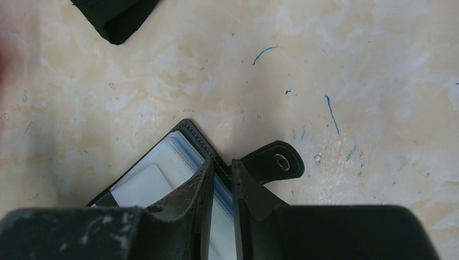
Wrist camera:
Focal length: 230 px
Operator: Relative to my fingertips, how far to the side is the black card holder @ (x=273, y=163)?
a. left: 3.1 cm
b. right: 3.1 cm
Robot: b
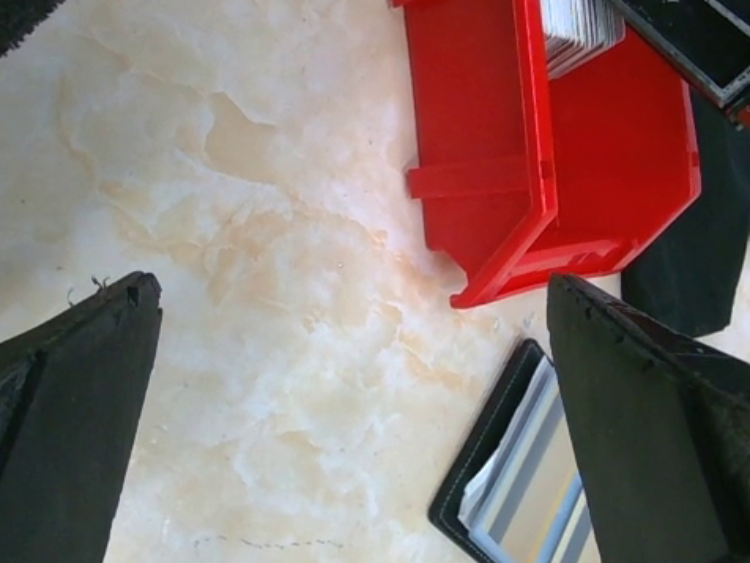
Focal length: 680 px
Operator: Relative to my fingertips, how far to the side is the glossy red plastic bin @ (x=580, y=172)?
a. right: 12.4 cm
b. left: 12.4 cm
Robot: a
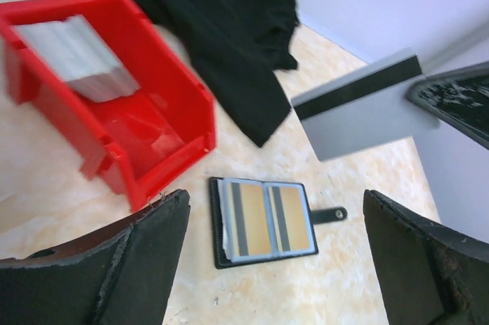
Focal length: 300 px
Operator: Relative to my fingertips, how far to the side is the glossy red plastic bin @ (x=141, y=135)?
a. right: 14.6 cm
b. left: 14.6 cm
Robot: b
